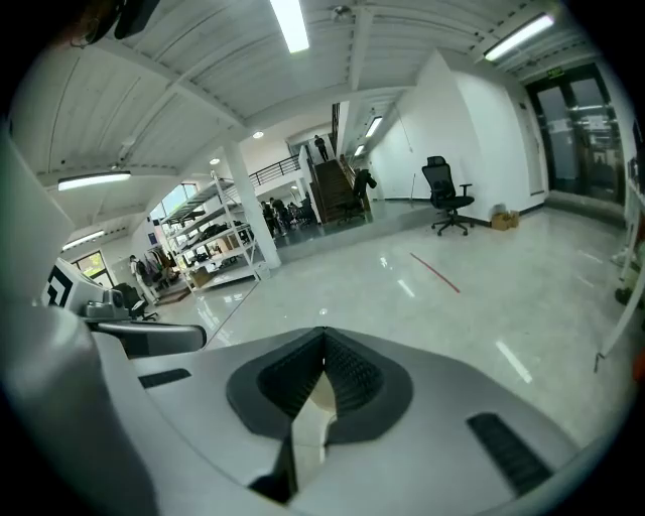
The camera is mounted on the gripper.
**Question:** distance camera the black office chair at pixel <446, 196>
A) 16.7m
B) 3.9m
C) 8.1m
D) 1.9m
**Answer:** D

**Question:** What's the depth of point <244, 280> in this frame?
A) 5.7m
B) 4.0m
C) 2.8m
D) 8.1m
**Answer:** C

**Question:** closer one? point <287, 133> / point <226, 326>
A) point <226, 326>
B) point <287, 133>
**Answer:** A

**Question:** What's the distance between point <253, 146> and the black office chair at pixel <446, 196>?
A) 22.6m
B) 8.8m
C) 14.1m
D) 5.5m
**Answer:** B

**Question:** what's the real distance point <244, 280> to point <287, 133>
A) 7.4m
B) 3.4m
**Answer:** A

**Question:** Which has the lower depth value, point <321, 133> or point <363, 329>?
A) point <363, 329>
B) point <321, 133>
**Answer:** A

